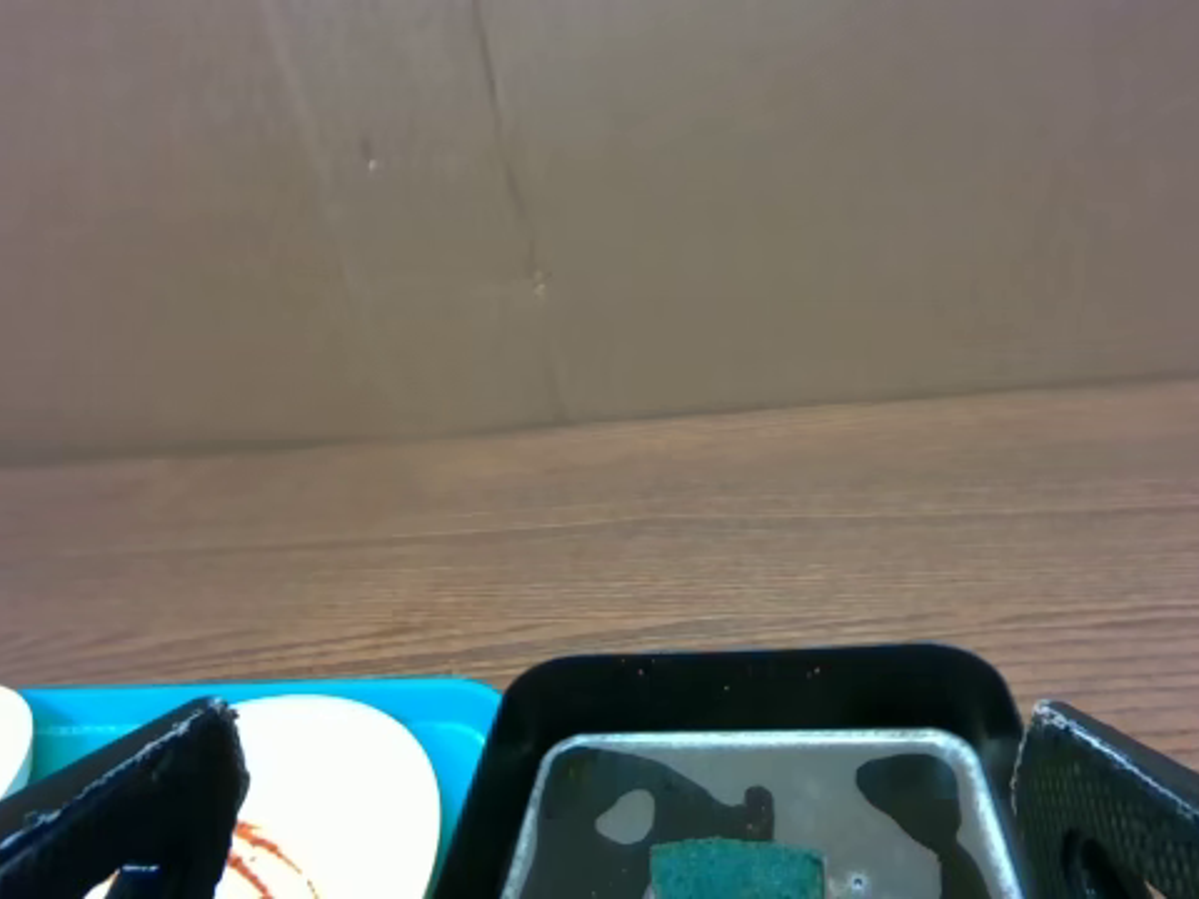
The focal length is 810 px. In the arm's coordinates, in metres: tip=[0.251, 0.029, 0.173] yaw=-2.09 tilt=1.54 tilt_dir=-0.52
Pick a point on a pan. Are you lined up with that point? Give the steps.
Pan: at (758, 680)
Spot straight below the gripper: below the image
Gap right in the image ≈ 0.029 m
Gap up in the image ≈ 0.178 m
Image right, in the arm's axes = (cos(yaw), sin(yaw)) = (cos(-2.09), sin(-2.09)) = (-0.496, -0.868)
Image up, in the arm's axes = (-sin(yaw), cos(yaw)) = (0.868, -0.496)
Move = gap right × image right + gap up × image up = 0.029 × (-0.496, -0.868) + 0.178 × (0.868, -0.496) = (0.140, -0.113) m
New position = tip + move = (0.251, 0.029) + (0.140, -0.113) = (0.391, -0.084) m
Length of the move = √(0.140² + (-0.113)²) = 0.180 m
Lined up (within 0.02 m)? 0.180 ≥ 0.02, so no
